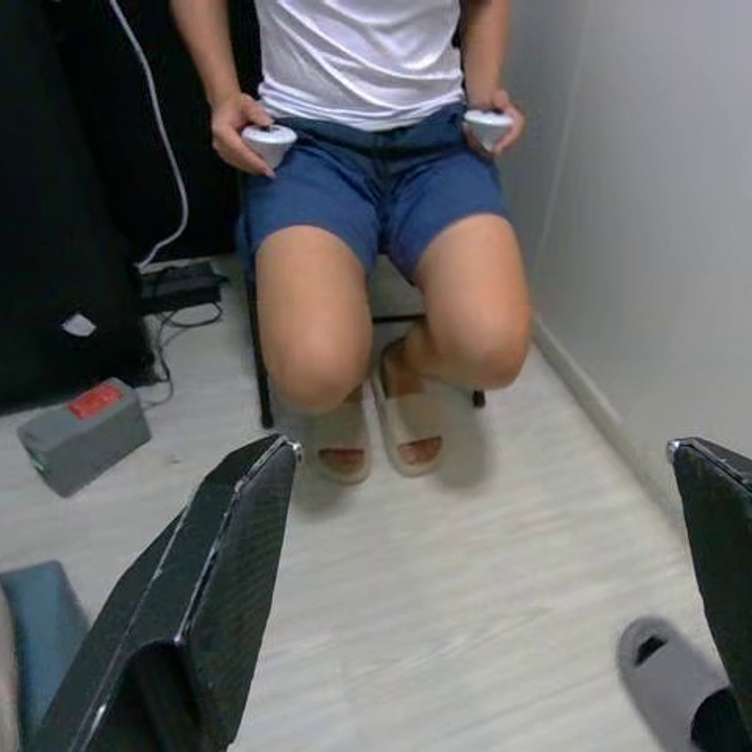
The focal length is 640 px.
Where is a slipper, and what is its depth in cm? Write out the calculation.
Location: (669, 677)
Edges: (641, 713), (697, 650)
Apparent size = √((697 - 641)² + (713 - 650)²) = 84 px
Real size ≈ 12.0 cm
Depth = focal length · real size / apparent size = 640 · 12.0 / 84 = 91.4 cm
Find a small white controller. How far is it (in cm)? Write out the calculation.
Location: (489, 124)
Edges: (470, 110), (502, 136)
Apparent size = √((502 - 470)² + (136 - 110)²) = 41 px
Real size ≈ 6.0 cm
Depth = focal length · real size / apparent size = 640 · 6.0 / 41 = 93.7 cm
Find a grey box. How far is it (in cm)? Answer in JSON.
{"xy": [82, 437], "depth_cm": 98.9}
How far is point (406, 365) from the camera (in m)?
1.162
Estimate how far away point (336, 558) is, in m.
0.997
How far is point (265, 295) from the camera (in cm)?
78.8
